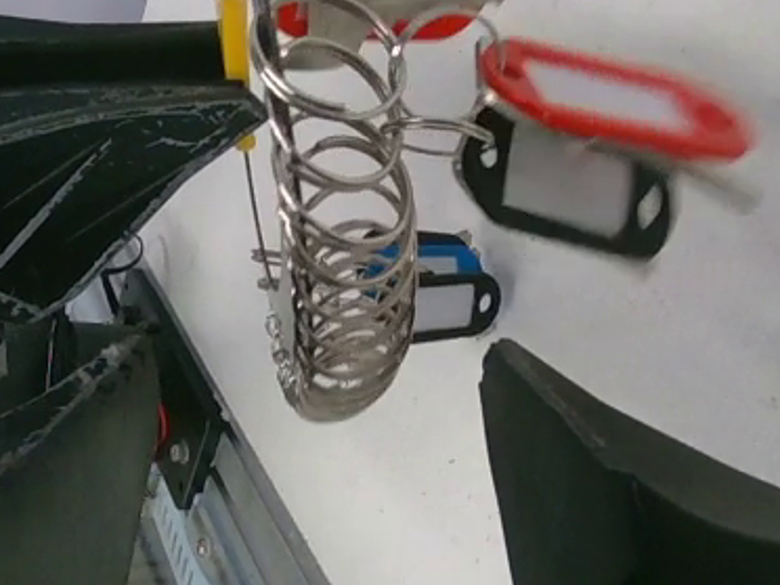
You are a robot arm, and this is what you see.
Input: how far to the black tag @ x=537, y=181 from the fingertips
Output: 9 cm.
